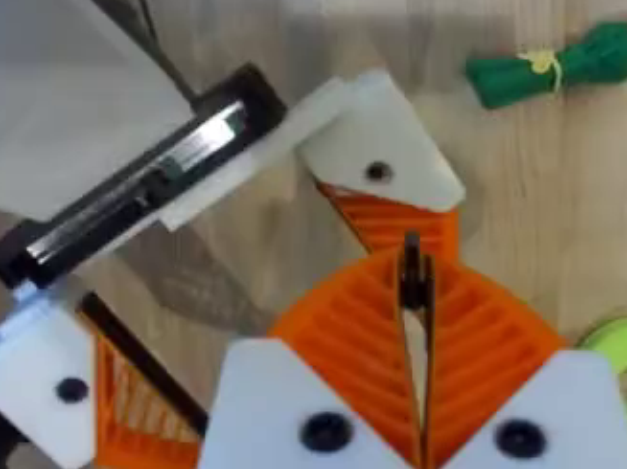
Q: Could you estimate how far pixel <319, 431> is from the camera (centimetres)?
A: 14.2
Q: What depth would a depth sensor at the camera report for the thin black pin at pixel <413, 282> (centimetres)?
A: 18.1
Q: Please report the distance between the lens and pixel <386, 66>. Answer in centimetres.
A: 40.2
